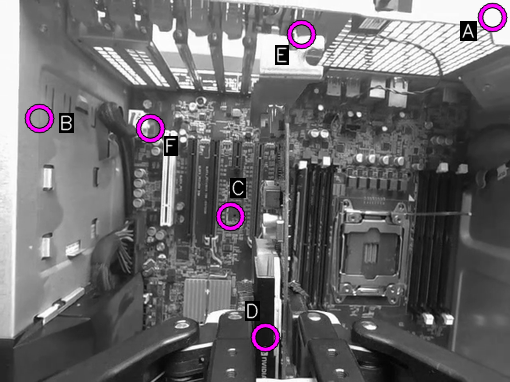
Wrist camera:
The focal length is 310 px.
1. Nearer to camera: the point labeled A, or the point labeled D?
point labeled D
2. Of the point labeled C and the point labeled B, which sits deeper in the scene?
point labeled C
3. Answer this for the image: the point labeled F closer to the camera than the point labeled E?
no
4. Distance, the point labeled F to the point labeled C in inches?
4.3
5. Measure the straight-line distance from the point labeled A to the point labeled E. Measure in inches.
3.7
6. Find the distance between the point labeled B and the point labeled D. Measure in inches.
6.1
